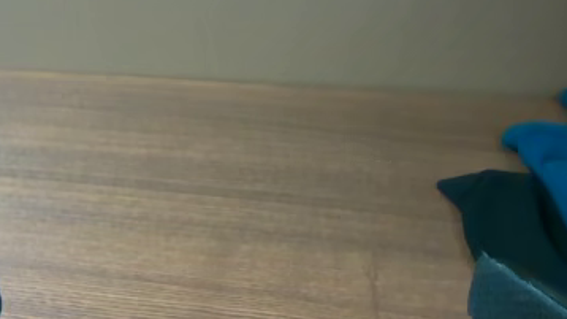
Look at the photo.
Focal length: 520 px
- is the black garment at <515, 229> more right than the gripper fingers
Write 1 for yes and 0 for no.
- 1
- How far in front of the tool tip does the black garment at <515, 229> sit along the tool axis, ignoring sideways offset? Tell me briefly.
- Looks like 23.1 cm.
